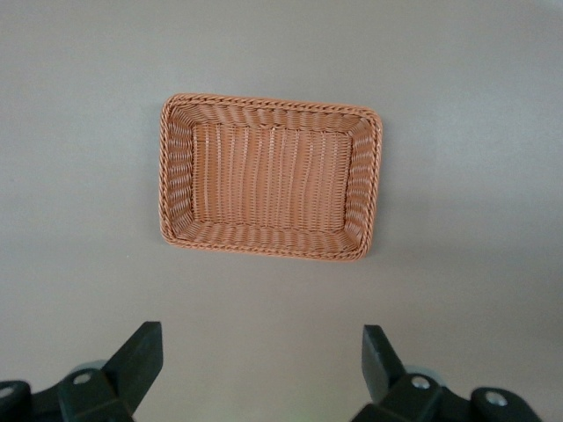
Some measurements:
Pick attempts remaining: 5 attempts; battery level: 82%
Operator: What is the distance between the camera and point (222,176)? Reply in plain English.
Robot: 23.6in, roughly.
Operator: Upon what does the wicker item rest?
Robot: A plain, light grey surface.
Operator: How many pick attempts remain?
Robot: There are 5 pick attempts remaining.
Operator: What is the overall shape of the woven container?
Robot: Rectangular with rounded corners.
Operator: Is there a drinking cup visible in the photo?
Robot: No, there is not.
Operator: Guess how far the basket at (168,176) is from the lens. Reply in plain English.
Robot: Around 21.6in.
